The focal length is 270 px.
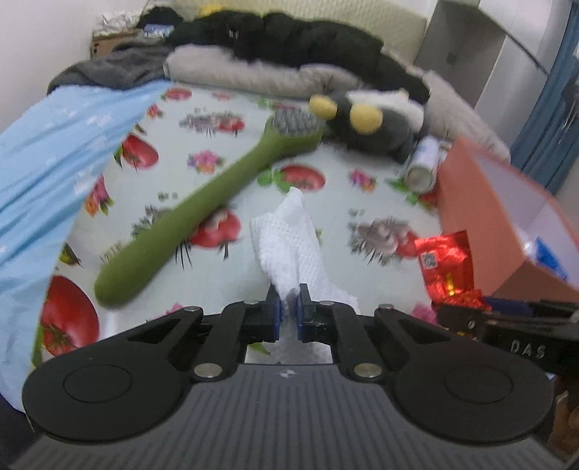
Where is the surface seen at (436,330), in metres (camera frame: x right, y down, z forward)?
(0.049, 0.034, 0.075)

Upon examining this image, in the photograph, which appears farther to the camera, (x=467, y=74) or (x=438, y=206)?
(x=467, y=74)

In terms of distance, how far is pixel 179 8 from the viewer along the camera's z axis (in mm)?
1268

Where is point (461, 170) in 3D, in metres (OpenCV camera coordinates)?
(0.289, -0.096, 0.381)

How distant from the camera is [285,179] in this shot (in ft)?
1.27

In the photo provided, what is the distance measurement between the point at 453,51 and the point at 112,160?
248.7cm

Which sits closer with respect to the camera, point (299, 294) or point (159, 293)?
point (299, 294)

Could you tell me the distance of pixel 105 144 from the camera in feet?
1.13

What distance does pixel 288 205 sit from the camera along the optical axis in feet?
0.69

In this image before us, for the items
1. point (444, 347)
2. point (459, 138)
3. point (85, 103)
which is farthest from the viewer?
point (85, 103)

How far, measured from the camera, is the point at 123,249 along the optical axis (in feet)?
0.70

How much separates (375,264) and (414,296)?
0.203 ft

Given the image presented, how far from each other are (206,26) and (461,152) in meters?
0.82

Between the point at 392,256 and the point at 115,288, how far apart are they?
0.31 m

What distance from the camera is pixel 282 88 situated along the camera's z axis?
60.0 cm

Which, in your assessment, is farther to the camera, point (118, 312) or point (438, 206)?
point (438, 206)

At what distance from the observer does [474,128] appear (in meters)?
0.78

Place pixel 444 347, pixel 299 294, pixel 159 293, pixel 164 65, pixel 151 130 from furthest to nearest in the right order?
pixel 164 65 > pixel 151 130 > pixel 159 293 > pixel 299 294 > pixel 444 347

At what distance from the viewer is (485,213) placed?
28.0 centimetres

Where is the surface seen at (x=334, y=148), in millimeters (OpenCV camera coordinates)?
(85, -151, 493)

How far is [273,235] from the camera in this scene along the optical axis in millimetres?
167

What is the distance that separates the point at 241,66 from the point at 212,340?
71.5 cm

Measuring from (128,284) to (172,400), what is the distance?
195 mm
